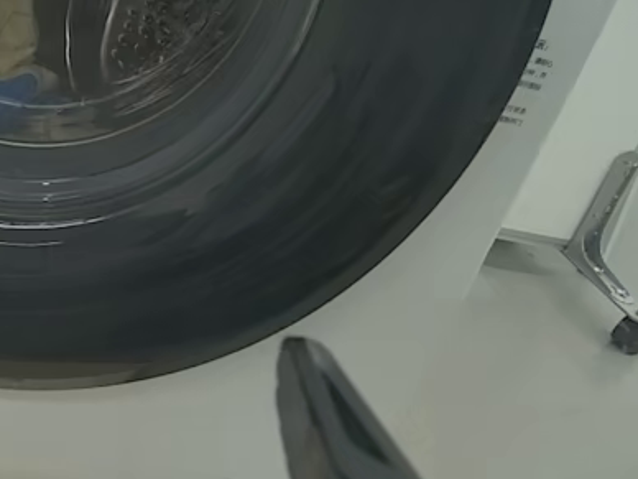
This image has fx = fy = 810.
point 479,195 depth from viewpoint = 0.469 metres
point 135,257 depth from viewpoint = 0.424 metres
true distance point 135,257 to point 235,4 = 0.141 metres
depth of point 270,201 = 0.420 metres
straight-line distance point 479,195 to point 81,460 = 0.302 metres
